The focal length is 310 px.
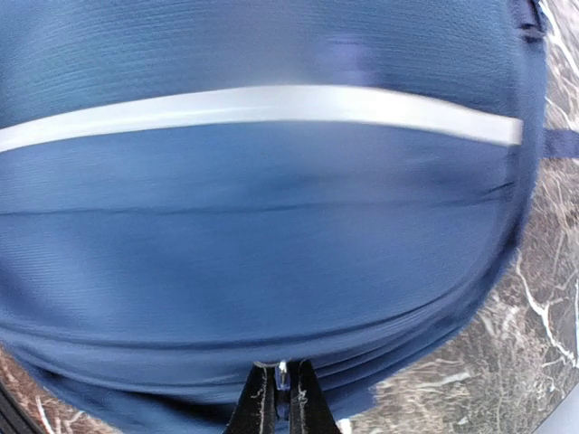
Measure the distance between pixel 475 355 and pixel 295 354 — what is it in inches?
6.19

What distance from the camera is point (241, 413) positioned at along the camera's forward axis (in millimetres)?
63

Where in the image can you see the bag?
[271, 226]

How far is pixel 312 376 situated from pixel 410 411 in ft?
0.484

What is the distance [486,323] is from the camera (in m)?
0.169

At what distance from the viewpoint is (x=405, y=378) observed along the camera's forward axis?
169 mm

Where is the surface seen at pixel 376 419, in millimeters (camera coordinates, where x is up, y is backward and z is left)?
(-135, -170, -64)

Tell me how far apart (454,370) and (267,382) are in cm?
16.1

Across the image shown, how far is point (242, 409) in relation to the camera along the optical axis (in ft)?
0.215

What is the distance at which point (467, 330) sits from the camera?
6.66 inches

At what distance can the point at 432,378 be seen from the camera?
0.557 feet

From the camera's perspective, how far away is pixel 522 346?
17.1 centimetres

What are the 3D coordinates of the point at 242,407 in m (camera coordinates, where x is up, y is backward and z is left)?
(-0.047, -0.066, 0.009)

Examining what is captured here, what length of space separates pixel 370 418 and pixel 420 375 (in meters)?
0.043

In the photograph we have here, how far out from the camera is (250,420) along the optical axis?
61mm
